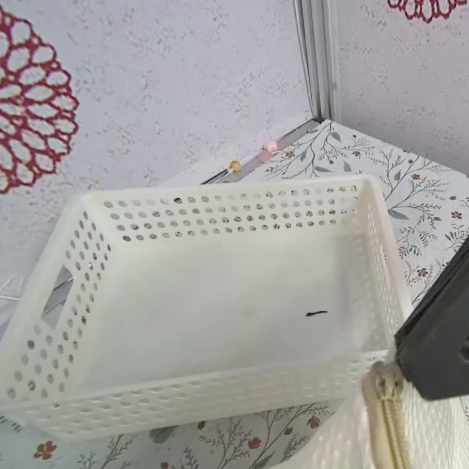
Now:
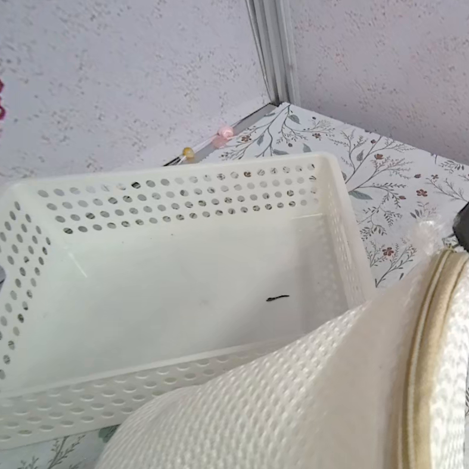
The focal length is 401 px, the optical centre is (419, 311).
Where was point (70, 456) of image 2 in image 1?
[124, 453]
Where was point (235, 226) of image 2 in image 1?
[278, 241]
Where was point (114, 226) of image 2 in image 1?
[168, 236]
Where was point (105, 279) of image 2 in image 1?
[159, 287]
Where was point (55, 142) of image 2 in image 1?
[119, 155]
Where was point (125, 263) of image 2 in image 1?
[177, 272]
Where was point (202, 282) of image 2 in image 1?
[247, 294]
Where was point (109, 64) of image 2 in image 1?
[172, 83]
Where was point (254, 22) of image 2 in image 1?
[303, 43]
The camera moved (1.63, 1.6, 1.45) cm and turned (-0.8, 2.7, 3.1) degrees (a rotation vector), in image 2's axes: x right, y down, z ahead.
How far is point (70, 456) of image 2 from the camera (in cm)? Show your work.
Match in image 1: (124, 453)
Lens distortion: small, but non-square pixels can throw off triangulation
Depth: about 32.5 cm
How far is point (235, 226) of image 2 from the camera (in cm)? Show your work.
Match in image 1: (278, 241)
Lens distortion: small, but non-square pixels can throw off triangulation
Depth: about 49.0 cm
